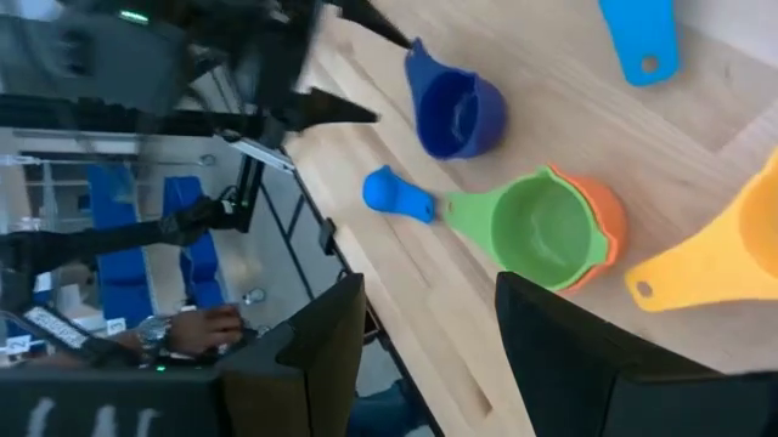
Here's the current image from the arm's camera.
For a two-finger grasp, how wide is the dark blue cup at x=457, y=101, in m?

I'd say 0.091 m.

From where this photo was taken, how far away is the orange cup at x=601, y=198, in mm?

The orange cup at x=601, y=198 sits about 252 mm away.

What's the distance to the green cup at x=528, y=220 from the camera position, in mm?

The depth is 305 mm.

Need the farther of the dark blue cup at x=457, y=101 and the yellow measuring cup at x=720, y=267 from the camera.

The dark blue cup is the farther one.

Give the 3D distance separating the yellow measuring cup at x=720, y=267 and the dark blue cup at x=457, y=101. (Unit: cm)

About 23.8 cm, straight-line.

